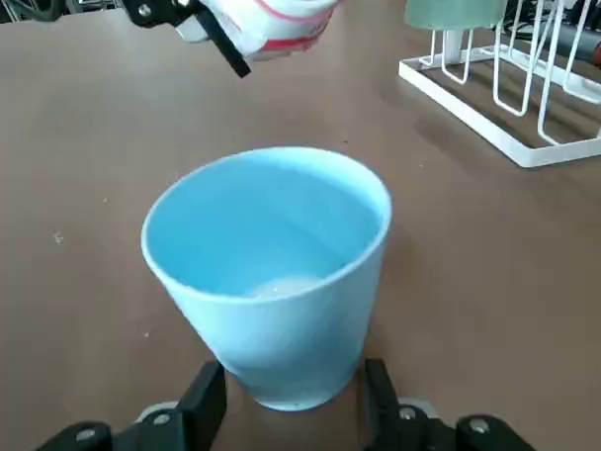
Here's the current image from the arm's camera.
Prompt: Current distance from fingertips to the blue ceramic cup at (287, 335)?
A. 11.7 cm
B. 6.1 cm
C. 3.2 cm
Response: B

